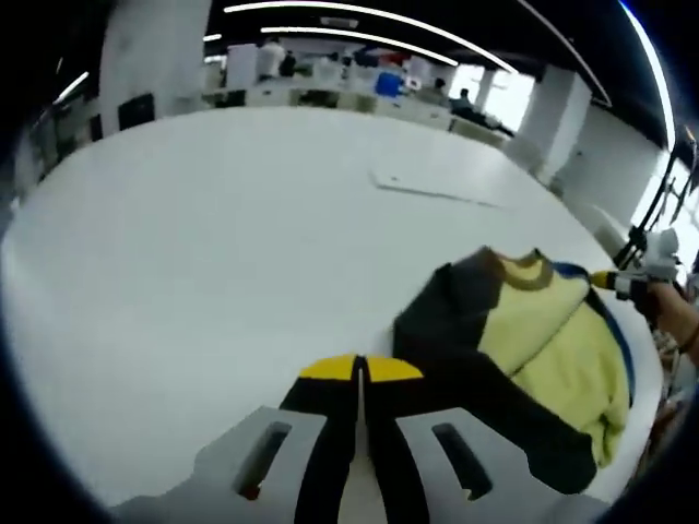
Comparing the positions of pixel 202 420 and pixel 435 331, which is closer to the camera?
pixel 202 420

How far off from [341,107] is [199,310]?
4687 mm

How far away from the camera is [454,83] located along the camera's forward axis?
173.35 inches

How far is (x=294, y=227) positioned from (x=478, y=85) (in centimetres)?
660.4

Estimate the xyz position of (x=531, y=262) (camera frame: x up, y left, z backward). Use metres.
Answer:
(-0.008, -0.219, -0.234)

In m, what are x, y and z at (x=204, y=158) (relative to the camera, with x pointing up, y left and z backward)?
(0.163, 0.258, -0.302)

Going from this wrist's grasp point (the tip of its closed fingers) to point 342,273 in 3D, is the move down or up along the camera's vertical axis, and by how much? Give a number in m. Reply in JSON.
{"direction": "up", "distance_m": 0.037}

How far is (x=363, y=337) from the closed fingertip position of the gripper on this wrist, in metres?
0.02

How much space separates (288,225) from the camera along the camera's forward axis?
0.699 ft

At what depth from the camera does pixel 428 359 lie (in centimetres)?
11.9

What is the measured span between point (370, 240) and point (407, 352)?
11.8cm

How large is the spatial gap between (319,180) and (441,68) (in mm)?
6467

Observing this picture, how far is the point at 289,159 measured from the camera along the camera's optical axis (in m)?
0.33

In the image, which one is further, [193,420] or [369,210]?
[369,210]

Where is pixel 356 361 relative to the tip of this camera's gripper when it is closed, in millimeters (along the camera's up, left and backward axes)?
(1, -2, 23)

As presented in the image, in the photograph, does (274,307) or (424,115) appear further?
(424,115)

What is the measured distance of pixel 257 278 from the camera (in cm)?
16.3

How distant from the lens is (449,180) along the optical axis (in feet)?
1.25

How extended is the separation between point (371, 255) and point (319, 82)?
2.10m

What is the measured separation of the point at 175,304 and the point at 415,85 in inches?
219.06

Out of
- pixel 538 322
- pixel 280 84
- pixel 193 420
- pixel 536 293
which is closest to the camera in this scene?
pixel 193 420

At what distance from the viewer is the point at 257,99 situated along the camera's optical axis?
1522 mm

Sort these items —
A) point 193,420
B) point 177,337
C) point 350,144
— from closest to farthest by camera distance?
point 193,420 < point 177,337 < point 350,144

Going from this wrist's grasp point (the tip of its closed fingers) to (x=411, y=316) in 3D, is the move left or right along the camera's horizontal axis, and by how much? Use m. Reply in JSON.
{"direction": "right", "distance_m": 0.037}

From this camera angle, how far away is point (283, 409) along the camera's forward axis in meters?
0.06

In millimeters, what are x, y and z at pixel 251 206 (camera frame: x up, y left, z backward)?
(52, 113, -224)

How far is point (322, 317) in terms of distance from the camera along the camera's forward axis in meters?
0.15
